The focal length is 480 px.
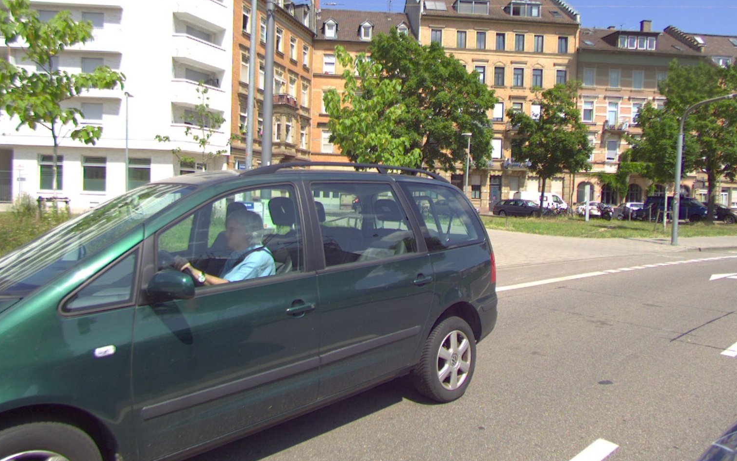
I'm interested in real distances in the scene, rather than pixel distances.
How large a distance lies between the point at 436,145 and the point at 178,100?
16.9 m

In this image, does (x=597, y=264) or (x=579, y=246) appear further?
(x=579, y=246)

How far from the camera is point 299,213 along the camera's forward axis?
10.7ft

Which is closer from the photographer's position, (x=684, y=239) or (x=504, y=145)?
(x=684, y=239)

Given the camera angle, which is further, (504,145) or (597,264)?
(504,145)

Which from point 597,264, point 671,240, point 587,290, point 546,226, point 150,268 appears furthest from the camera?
point 546,226

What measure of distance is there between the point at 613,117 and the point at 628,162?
4453 millimetres

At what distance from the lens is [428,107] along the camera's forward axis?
98.8 ft

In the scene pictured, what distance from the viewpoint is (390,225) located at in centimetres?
389

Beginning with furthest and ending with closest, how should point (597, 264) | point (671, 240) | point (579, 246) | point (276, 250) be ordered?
point (671, 240) → point (579, 246) → point (597, 264) → point (276, 250)

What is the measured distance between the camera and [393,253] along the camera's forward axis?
375 centimetres

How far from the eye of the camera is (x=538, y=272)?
11.2 m

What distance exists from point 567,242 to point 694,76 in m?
21.3

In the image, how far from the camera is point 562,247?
16407mm

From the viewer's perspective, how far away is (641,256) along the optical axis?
50.3ft

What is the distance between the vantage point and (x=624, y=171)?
161 feet

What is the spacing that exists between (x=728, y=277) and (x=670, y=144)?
1677cm

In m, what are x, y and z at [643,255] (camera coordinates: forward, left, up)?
(15.72, -8.57, -0.73)

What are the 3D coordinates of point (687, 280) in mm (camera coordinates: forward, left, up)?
(10438, -6556, -982)

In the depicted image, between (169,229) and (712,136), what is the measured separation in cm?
3687

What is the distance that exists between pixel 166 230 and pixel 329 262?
1939mm

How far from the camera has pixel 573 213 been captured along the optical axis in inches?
1570

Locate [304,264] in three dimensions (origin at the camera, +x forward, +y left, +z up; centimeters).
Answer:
(455, 61, -30)
